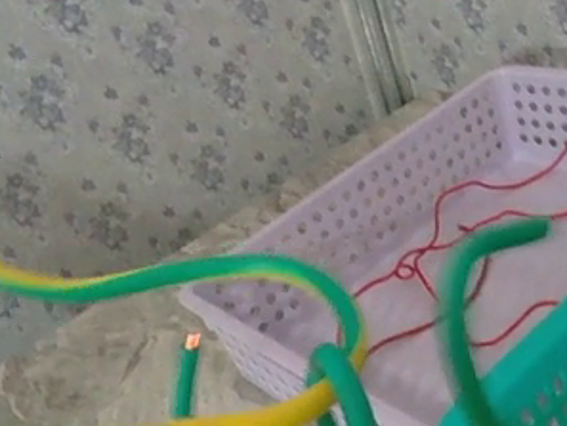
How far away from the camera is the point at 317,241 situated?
1.756 feet

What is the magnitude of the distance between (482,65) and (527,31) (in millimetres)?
79

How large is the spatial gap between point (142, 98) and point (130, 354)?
258mm

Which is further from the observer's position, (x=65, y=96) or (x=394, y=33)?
(x=394, y=33)

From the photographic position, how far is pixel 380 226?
1.855 ft

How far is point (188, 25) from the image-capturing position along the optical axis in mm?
738

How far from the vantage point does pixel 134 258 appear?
0.76m

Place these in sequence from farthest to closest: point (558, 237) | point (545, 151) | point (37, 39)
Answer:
point (37, 39) → point (545, 151) → point (558, 237)

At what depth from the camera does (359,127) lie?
0.88 meters

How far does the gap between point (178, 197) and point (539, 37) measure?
0.38m

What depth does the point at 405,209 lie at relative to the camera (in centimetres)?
57.5

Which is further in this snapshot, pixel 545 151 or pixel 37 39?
pixel 37 39

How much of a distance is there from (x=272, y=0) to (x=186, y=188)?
21.0 cm

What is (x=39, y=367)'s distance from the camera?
62.1 centimetres

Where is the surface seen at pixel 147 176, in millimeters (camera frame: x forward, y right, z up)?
(750, -129, 34)

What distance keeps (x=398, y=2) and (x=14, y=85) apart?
1.300ft

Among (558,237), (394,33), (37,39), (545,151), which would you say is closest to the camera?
(558,237)

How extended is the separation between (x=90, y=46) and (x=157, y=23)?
6.7 cm

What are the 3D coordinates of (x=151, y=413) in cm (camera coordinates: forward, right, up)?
(51.8, -9.0, -13.8)

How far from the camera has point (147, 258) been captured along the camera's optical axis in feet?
2.52

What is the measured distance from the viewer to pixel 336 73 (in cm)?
84.4

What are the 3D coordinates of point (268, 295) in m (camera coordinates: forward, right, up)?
(0.516, -0.009, -0.057)
